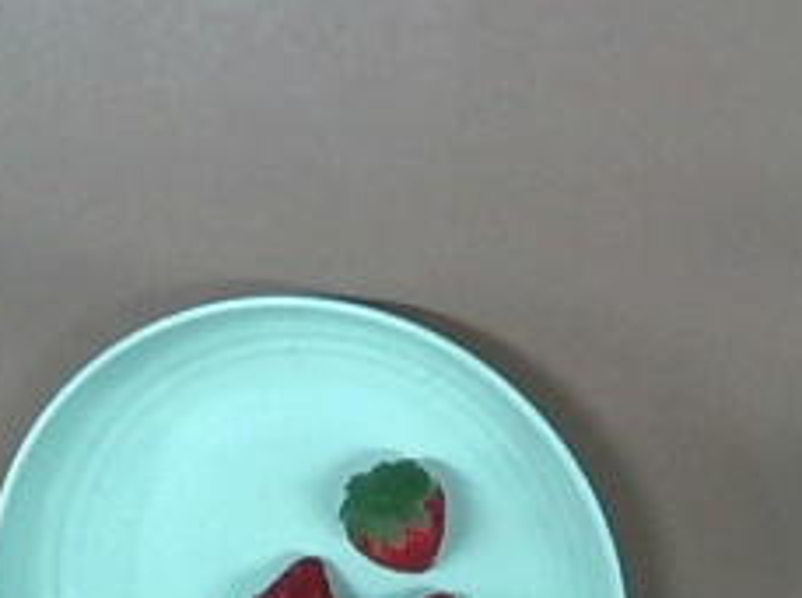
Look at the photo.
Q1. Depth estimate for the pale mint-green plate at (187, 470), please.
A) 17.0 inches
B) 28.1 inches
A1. A)

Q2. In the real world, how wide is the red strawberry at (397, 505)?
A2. 1.2 inches

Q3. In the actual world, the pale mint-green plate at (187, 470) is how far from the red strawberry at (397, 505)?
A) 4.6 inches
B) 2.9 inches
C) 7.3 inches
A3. B)

